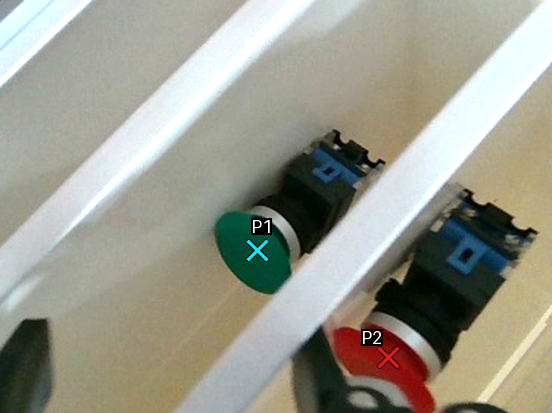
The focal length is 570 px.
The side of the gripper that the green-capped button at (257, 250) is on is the right.
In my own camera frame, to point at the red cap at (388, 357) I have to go down.
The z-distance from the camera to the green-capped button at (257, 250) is 9 inches.
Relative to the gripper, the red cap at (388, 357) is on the right.
